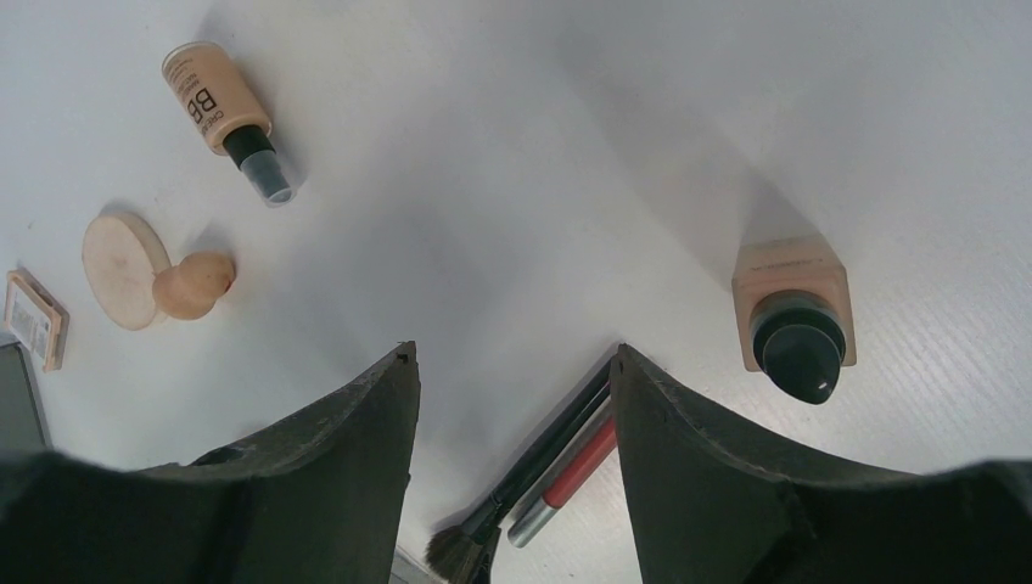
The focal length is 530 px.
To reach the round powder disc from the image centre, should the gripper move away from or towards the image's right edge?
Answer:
Away from.
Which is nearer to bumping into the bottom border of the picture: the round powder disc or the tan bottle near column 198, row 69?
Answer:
The round powder disc.
